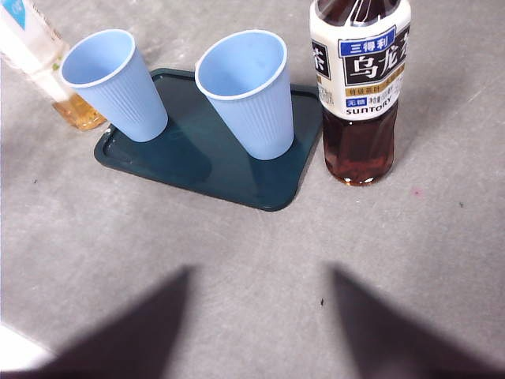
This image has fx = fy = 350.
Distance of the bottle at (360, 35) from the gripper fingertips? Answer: 15.6 cm
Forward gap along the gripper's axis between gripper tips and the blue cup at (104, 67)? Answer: 32.3 cm
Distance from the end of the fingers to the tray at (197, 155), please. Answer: 30.4 cm
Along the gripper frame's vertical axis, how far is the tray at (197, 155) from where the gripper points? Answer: down: 4.2 cm
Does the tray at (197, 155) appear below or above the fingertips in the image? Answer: above
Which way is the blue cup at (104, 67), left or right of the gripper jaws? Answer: left
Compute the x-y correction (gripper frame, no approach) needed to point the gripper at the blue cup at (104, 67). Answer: left: 17.5 cm and up: 5.3 cm
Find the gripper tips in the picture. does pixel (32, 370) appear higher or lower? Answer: lower
